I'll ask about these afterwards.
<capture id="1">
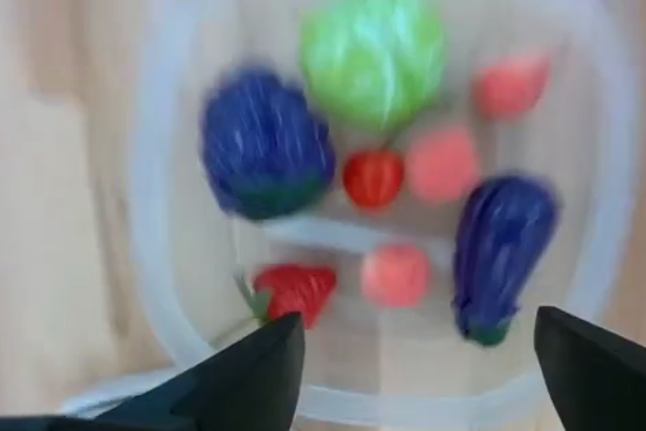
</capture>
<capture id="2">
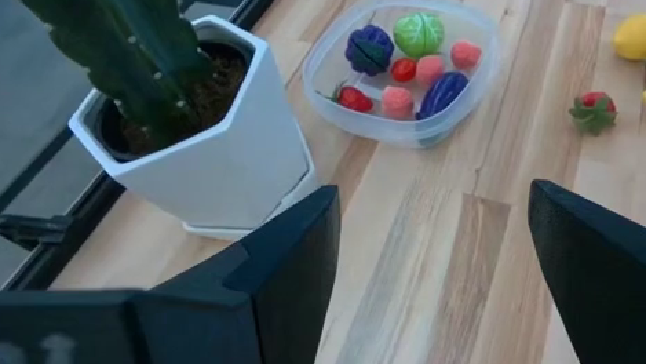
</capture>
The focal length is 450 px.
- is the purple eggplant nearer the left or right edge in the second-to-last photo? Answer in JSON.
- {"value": "right"}
